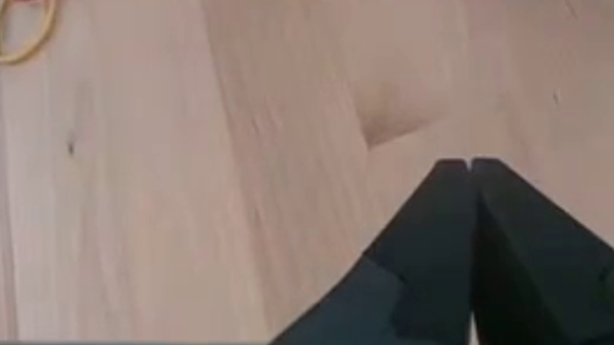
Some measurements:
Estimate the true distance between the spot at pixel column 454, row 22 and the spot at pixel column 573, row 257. Around 0.178 meters.
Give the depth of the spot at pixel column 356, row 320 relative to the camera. Around 0.065 meters.
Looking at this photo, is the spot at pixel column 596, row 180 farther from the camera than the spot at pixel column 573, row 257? Yes.
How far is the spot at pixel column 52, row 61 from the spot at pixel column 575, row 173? Around 0.209 meters.
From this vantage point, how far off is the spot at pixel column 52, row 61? Around 0.312 meters.
